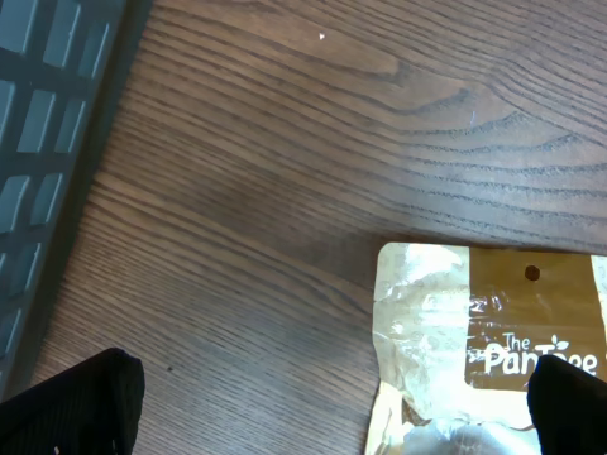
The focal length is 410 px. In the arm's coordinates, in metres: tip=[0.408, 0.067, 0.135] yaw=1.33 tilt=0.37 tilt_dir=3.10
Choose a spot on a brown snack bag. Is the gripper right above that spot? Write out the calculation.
Brown snack bag: pixel (482, 309)
Spot straight below the gripper: (346, 264)
Gap right in the picture ≈ 0.064 m
Gap up in the picture ≈ -0.011 m
Picture right, in the arm's axes = (cos(yaw), sin(yaw)) = (cos(1.33), sin(1.33)) = (0.238, 0.971)
Picture up, in the arm's axes = (-sin(yaw), cos(yaw)) = (-0.971, 0.238)
Move = gap right × picture right + gap up × picture up = 0.064 × (0.238, 0.971) + (-0.011) × (-0.971, 0.238) = (0.026, 0.060) m
New position = tip + move = (0.408, 0.067) + (0.026, 0.060) = (0.434, 0.127) m
Length of the move = √(0.026² + 0.060²) = 0.065 m
Lined up (within 0.02 m)? 0.065 ≥ 0.02, so no
